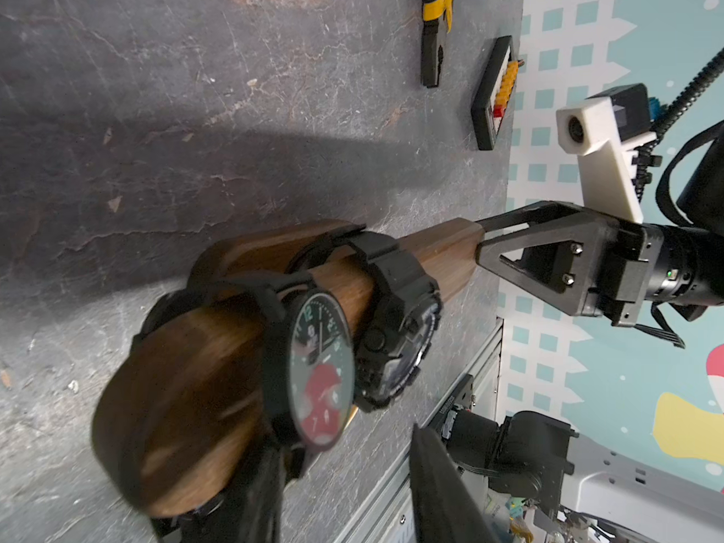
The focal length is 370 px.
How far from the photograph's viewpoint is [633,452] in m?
0.69

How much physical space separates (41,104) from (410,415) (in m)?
0.41

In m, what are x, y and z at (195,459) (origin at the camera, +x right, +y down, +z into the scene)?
(-0.039, 0.041, 0.088)

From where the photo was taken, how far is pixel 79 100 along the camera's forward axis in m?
0.12

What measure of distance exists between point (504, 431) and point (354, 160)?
0.39 m

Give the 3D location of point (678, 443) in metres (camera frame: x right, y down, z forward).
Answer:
(0.519, 0.263, 0.652)

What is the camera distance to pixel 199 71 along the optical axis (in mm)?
159

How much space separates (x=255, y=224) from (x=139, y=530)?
0.14 meters

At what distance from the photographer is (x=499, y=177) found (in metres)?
0.62

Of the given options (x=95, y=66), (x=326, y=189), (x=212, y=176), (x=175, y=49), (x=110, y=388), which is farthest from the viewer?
(x=326, y=189)

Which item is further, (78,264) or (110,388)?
(78,264)

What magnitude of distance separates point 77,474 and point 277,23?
21.6 centimetres

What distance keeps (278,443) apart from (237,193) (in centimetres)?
13.2

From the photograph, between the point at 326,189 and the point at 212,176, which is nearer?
the point at 212,176

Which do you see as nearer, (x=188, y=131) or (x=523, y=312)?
(x=188, y=131)

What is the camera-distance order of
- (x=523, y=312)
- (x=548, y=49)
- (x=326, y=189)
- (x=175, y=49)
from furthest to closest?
(x=523, y=312) > (x=548, y=49) > (x=326, y=189) > (x=175, y=49)

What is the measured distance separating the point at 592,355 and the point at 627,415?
4.13 inches

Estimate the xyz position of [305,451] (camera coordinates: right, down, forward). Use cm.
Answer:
(-1.4, 4.1, 9.3)

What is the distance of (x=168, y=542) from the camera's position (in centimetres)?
15.5

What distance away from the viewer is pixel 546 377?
75.0 cm

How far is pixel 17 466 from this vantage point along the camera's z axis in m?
0.13

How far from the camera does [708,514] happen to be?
1.280 ft

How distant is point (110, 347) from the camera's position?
5.83 inches
